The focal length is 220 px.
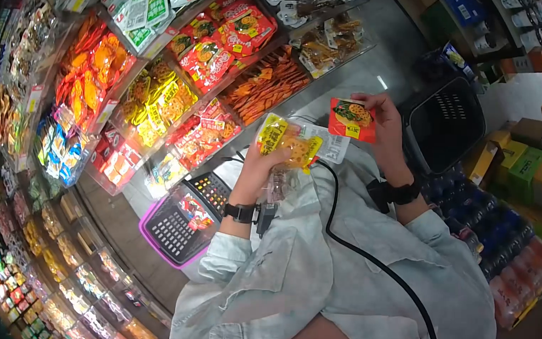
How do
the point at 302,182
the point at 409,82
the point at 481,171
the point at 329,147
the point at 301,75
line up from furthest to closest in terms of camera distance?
the point at 409,82
the point at 481,171
the point at 301,75
the point at 302,182
the point at 329,147

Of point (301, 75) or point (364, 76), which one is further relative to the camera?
point (364, 76)

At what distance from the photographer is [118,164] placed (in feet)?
2.43

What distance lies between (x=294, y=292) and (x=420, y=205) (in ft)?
0.96

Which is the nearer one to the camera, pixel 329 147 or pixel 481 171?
pixel 329 147

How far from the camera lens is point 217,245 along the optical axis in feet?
1.31

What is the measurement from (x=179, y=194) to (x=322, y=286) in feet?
5.16

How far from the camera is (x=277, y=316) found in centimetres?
17.7

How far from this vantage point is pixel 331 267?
0.797ft

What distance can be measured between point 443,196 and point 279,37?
1258 mm

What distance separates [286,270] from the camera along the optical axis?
0.27 metres

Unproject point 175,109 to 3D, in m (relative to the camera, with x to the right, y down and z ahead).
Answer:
(-0.305, -0.191, 0.633)

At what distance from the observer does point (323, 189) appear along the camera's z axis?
1.432 feet

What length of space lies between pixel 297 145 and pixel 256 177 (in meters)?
0.09

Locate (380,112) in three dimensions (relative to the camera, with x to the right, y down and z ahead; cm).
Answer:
(19.4, -10.3, 34.8)

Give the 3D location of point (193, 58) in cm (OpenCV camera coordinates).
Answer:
(-22.4, -31.6, 54.2)

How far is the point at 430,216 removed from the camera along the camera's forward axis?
331mm

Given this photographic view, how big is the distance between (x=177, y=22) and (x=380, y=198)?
1.981 ft

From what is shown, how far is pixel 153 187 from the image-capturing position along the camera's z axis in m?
0.94

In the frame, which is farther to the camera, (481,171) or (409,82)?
(409,82)

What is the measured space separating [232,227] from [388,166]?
0.32 metres

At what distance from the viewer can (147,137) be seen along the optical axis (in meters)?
0.68

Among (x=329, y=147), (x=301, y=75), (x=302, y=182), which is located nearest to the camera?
(x=329, y=147)
